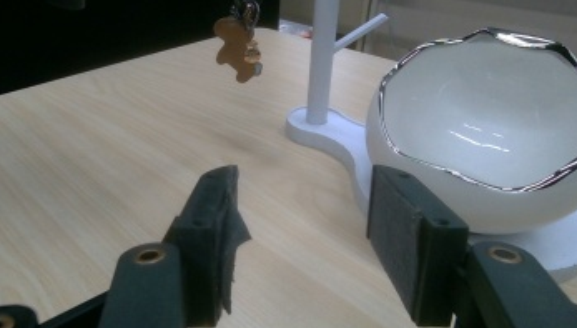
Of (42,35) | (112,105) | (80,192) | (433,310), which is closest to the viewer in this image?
(433,310)

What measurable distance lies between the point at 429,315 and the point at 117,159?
29.5 centimetres

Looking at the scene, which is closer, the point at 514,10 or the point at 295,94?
the point at 295,94

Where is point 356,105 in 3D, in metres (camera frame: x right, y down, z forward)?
(0.077, -0.066, 0.417)

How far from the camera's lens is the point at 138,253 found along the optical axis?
0.219 ft

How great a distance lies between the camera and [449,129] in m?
0.268

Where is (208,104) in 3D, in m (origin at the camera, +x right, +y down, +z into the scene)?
(-0.090, -0.067, 0.403)

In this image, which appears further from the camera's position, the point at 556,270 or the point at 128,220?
the point at 128,220

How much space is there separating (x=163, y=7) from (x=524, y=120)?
0.716m

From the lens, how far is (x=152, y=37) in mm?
748

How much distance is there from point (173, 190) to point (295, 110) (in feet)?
0.501

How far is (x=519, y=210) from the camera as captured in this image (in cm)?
18.7

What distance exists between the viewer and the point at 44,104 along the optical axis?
38.4cm

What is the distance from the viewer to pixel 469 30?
153.1cm

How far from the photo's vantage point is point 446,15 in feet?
5.063

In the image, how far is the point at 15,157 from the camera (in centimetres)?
30.2

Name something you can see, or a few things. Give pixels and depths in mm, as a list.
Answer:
- white bowl (493, 129): 263 mm

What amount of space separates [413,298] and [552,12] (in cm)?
168.0
